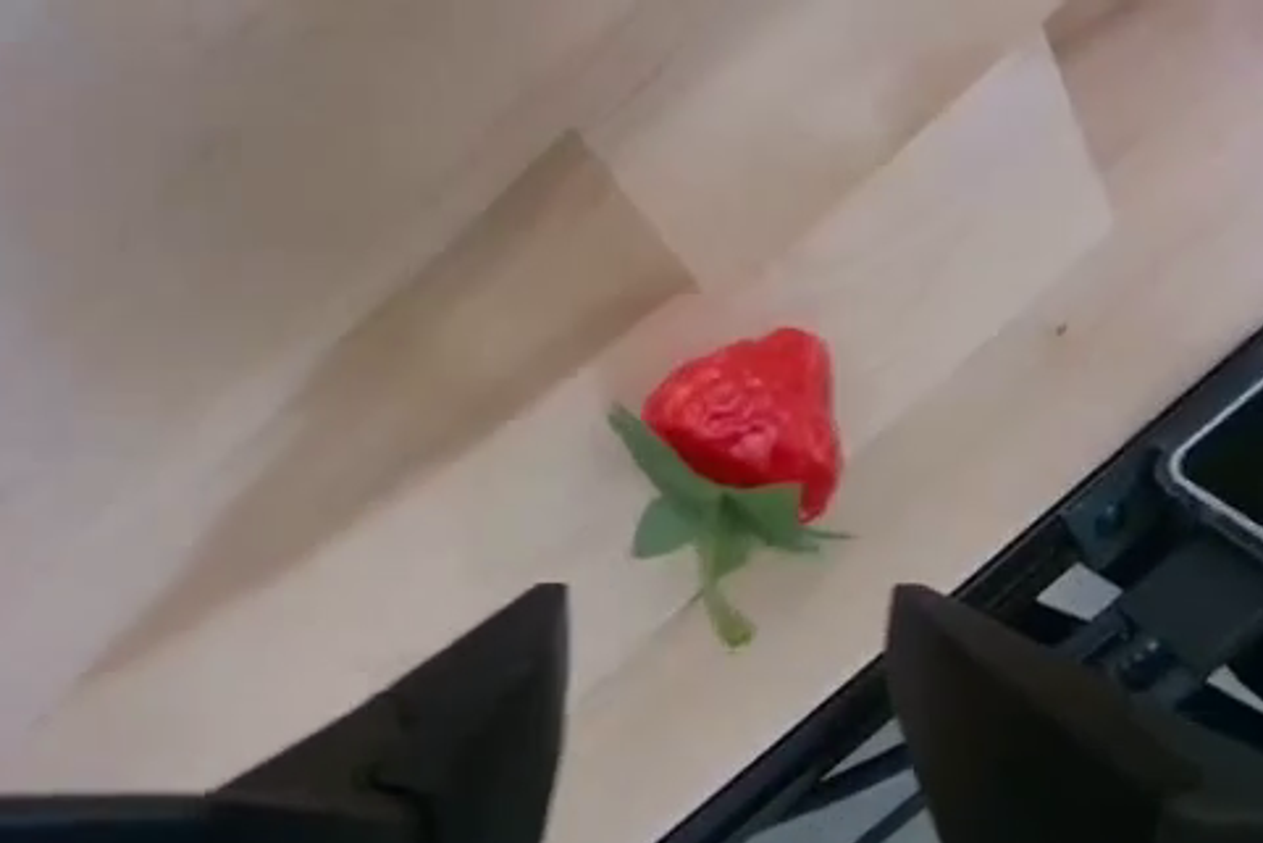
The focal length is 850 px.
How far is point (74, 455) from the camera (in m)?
0.12
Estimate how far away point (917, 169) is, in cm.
14.1
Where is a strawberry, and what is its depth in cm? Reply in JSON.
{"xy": [733, 447], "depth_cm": 13.2}
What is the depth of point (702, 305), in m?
0.14
